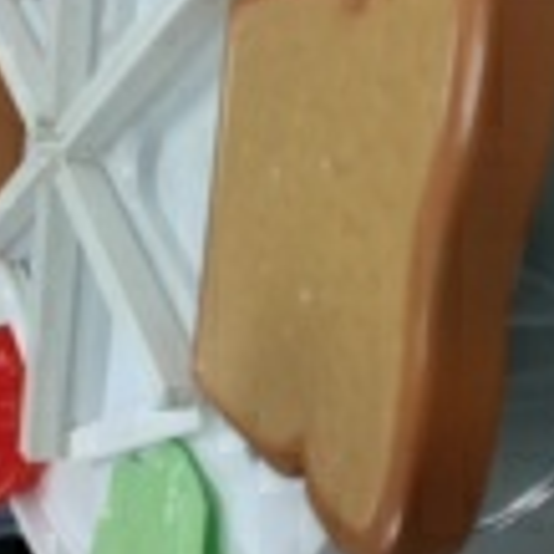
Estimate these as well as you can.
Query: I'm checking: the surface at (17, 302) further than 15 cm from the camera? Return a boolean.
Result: True
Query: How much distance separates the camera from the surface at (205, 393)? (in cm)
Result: Somewhere near 15.7 cm.
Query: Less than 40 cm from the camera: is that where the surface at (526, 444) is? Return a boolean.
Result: True
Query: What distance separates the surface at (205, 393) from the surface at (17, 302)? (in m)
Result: 0.138 m or so.
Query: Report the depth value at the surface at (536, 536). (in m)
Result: Estimated at 0.213 m.
